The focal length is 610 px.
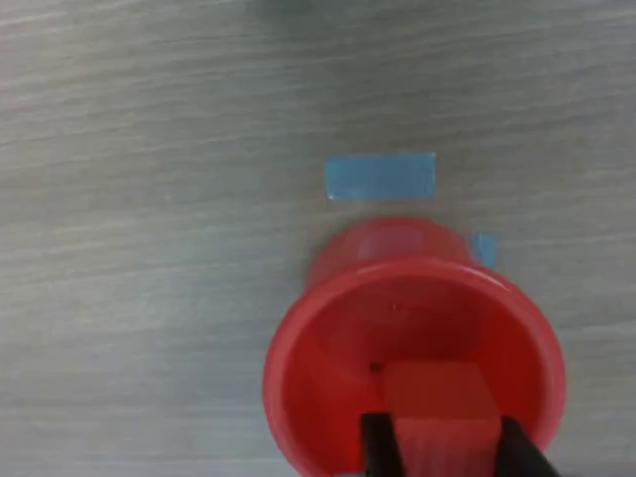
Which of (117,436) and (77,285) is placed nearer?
(77,285)

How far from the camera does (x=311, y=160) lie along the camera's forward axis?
9.64 inches

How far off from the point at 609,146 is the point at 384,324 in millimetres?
113

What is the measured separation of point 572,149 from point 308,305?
5.01 inches

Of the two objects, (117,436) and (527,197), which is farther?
(117,436)

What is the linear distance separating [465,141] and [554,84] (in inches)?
1.48

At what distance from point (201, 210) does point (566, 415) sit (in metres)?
0.188

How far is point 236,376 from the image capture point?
0.918 feet

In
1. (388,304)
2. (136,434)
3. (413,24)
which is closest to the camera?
(413,24)

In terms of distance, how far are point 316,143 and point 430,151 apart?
46 mm

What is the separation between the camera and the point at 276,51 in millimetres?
232

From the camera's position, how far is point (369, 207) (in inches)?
9.85

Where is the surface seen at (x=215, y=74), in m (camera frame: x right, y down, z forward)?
(-0.039, -0.064, 0.235)

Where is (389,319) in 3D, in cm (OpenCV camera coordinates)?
(3.1, 3.4, 25.8)

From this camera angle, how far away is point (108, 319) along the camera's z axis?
10.74 inches

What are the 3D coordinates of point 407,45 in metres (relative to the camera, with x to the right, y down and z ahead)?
(0.034, -0.073, 0.229)

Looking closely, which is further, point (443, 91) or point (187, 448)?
point (187, 448)

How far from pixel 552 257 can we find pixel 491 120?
0.209ft

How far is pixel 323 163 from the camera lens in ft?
0.804

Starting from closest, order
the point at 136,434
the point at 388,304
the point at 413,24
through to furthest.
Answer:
the point at 413,24, the point at 388,304, the point at 136,434

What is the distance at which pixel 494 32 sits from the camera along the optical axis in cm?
22.6

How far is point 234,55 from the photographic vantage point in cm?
23.3

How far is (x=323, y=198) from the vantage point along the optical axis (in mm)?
250
